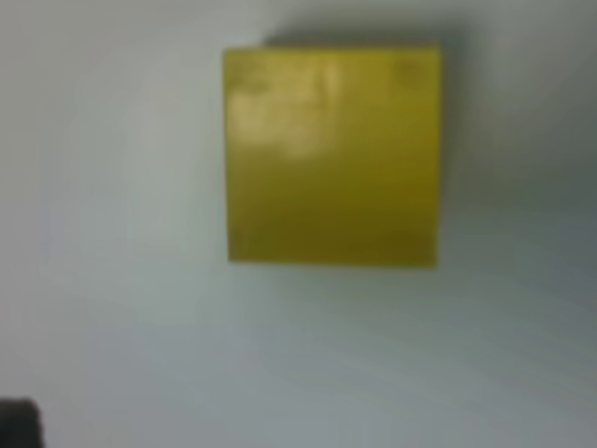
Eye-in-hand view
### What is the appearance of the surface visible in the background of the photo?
The surface is plain, smooth and pale grey or whitish.

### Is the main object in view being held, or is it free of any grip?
It is free of any grip, with nothing touching its visible sides.

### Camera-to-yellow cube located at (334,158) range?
165 mm

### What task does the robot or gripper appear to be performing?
It appears to be positioned over a block, possibly in preparation for picking it up.

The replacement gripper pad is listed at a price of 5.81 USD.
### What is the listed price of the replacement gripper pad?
5.81 USD

